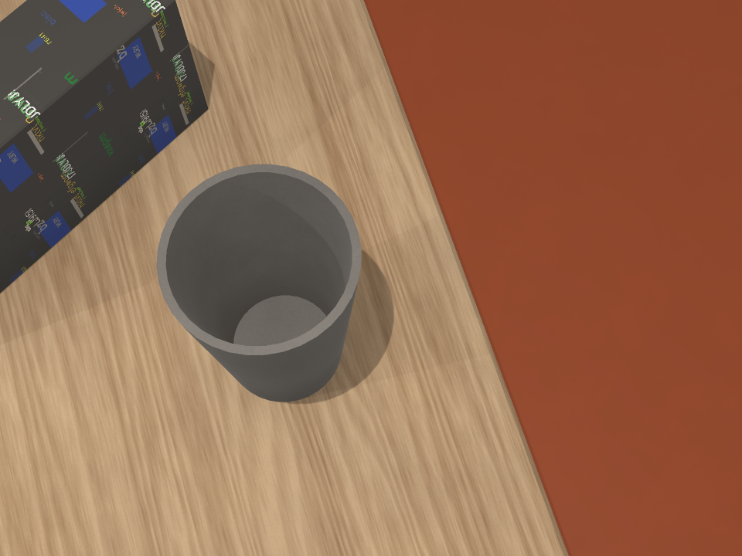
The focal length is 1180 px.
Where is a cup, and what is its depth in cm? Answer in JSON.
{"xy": [263, 276], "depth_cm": 46.0}
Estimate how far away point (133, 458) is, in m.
0.46
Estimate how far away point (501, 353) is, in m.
1.43
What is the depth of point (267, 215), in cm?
41.8
